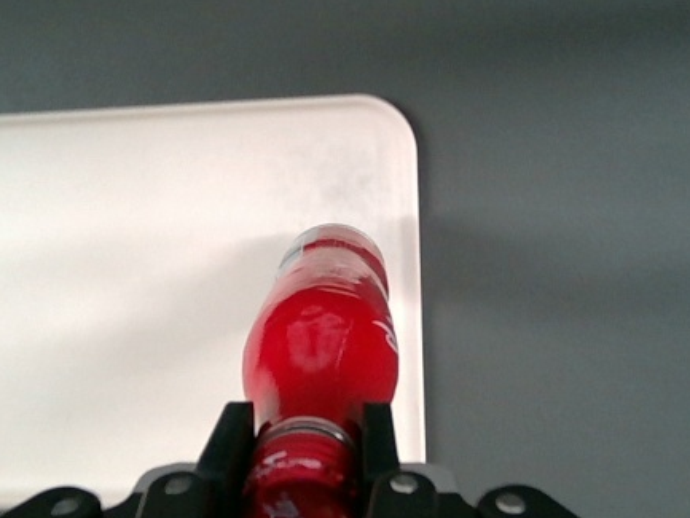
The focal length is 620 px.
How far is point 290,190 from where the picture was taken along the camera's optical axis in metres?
0.376

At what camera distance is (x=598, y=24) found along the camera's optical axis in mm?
347

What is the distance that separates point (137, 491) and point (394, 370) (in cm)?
9.5

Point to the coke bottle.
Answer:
(317, 340)

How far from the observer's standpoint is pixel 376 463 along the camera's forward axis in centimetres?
12.2

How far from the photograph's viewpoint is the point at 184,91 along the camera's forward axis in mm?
366

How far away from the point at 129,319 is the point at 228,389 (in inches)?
3.11

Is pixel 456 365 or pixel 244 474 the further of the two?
pixel 456 365

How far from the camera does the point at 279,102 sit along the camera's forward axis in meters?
0.362

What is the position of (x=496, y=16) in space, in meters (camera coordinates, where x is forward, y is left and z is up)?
(0.349, -0.088, 0.140)

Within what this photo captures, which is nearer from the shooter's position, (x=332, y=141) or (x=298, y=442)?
(x=298, y=442)

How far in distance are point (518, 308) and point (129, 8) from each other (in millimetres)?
299

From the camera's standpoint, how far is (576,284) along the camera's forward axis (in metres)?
0.382

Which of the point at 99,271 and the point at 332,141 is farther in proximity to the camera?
the point at 99,271

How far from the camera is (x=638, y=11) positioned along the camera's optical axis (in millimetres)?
345

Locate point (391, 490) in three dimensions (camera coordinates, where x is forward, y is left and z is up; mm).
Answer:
(109, -8, -40)

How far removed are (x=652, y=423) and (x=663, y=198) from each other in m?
0.146

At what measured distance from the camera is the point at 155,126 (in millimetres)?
371
